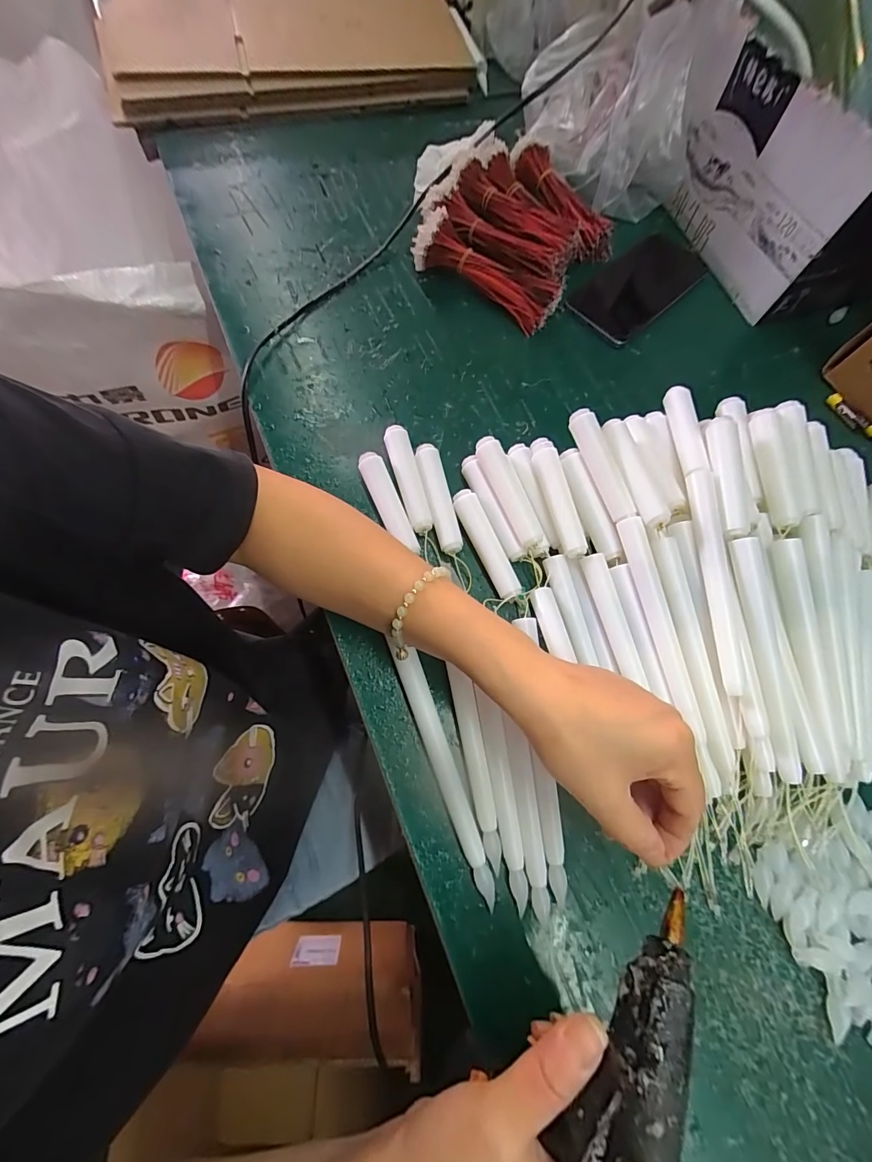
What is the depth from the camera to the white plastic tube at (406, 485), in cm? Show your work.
Edge pixels: (392, 425), (425, 532)
Physical span across the line of sight ≈ 8.8 cm
Span in the image = √((425 − 392)² + (532 − 425)²) = 112 px
Focal length ≈ 430 px
Distance from the camera = focal length × physical span ÷ span in the image = 430 × 8.8 ÷ 112 = 33.8 cm
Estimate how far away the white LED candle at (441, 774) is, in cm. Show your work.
Edge pixels: (402, 654), (492, 911)
Physical span across the line of sight ≈ 17.6 cm
Span in the image = √((492 − 402)² + (911 − 654)²) = 272 px
Distance from the camera = focal length × physical span ÷ span in the image = 430 × 17.6 ÷ 272 = 27.8 cm
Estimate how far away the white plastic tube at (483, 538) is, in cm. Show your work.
Edge pixels: (460, 491), (513, 598)
Physical span across the line of sight ≈ 9.0 cm
Span in the image = √((513 − 460)² + (598 − 491)²) = 119 px
Distance from the camera = focal length × physical span ÷ span in the image = 430 × 9.0 ÷ 119 = 32.5 cm
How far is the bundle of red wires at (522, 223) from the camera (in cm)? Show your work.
Edge pixels: (440, 147), (610, 246)
Physical span across the line of sight ≈ 19.5 cm
Span in the image = √((610 − 440)² + (246 − 147)²) = 197 px
Distance from the camera = focal length × physical span ÷ span in the image = 430 × 19.5 ÷ 197 = 42.6 cm
